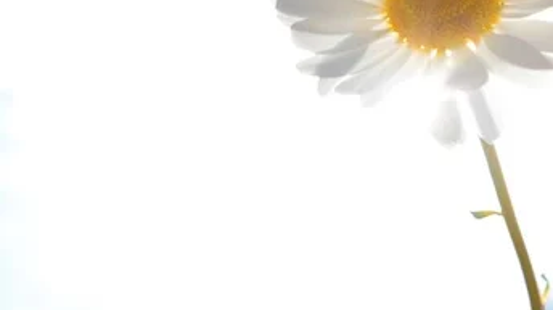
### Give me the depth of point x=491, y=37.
26.7 cm

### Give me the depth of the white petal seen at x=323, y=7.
26.6 cm

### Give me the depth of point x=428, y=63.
27.4 cm

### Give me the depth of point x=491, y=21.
27.3 cm

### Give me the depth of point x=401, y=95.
27.1 cm

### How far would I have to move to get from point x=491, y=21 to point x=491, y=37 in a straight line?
0.6 cm

